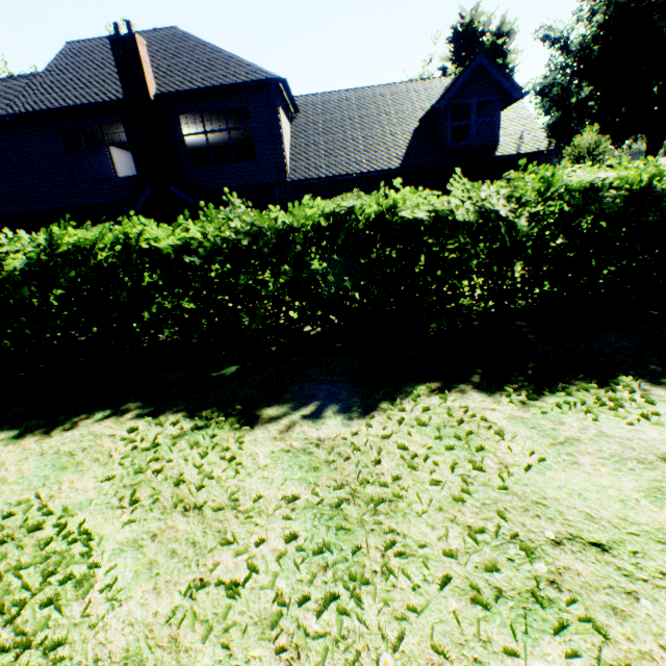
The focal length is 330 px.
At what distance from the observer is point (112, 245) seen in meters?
5.32

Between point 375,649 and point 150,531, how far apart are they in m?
1.99

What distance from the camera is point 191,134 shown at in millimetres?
13281

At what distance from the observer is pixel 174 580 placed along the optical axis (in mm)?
2383

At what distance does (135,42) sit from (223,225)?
1217 cm

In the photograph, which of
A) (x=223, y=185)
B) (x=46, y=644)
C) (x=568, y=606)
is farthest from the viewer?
(x=223, y=185)

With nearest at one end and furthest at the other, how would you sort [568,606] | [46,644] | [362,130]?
1. [568,606]
2. [46,644]
3. [362,130]

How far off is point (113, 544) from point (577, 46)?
6967 centimetres

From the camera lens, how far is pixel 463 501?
254cm

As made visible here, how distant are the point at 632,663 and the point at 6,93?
74.9 ft

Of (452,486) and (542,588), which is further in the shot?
(452,486)

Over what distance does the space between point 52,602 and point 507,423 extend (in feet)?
12.8

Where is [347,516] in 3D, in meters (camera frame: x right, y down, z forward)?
(0.11, 1.47, 2.66)

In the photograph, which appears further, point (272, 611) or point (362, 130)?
point (362, 130)

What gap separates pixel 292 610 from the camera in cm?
210

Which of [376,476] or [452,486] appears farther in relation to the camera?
[376,476]

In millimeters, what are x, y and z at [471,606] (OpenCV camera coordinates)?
(799, 1572, 1916)

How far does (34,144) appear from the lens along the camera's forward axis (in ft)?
44.2

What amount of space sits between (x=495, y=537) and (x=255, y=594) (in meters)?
1.64

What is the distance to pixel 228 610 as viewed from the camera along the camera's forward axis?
84.5 inches

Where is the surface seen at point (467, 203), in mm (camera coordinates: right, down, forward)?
(1881, -1809, 4648)

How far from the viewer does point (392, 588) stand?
2078 mm

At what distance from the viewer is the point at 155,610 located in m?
2.21
